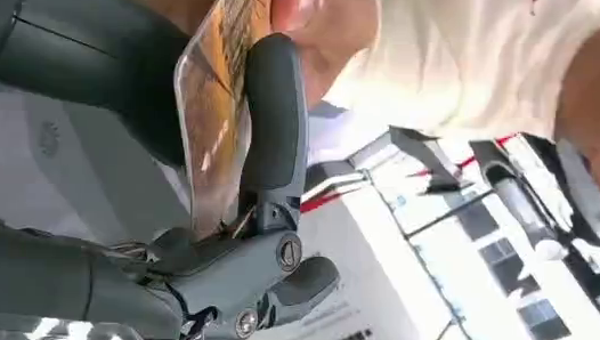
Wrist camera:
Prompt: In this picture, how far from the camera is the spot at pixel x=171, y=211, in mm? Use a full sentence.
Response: From the viewpoint of this photo, the spot at pixel x=171, y=211 is 1104 mm away.

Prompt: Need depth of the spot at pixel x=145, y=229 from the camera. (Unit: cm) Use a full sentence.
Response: The camera is separated from the spot at pixel x=145, y=229 by 103.7 cm.

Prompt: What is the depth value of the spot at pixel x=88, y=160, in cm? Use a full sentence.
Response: The spot at pixel x=88, y=160 is at a depth of 104.6 cm.

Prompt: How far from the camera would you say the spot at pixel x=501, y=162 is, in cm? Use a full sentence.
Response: The spot at pixel x=501, y=162 appears at a camera distance of 173.7 cm.

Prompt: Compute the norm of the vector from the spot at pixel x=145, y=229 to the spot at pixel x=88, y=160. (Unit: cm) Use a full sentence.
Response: Taking depth into account, the spot at pixel x=145, y=229 and the spot at pixel x=88, y=160 are 20.3 cm apart.

